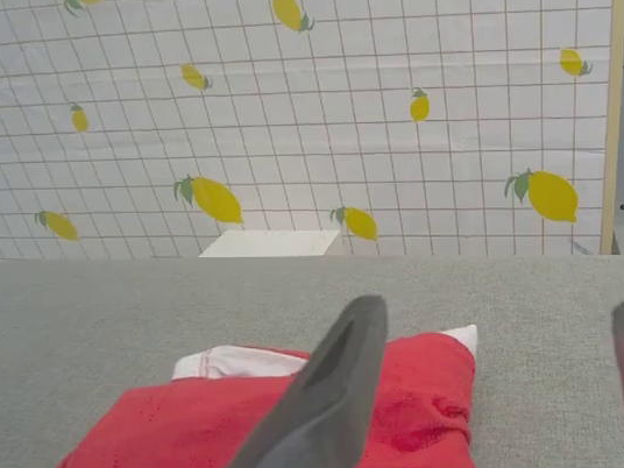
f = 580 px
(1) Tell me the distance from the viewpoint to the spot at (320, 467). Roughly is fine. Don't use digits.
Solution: Three inches
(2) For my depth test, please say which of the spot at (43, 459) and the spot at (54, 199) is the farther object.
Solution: The spot at (54, 199)
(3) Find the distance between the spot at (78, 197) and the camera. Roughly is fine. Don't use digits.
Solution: Forty-eight inches
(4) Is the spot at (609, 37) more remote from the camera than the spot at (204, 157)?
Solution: No
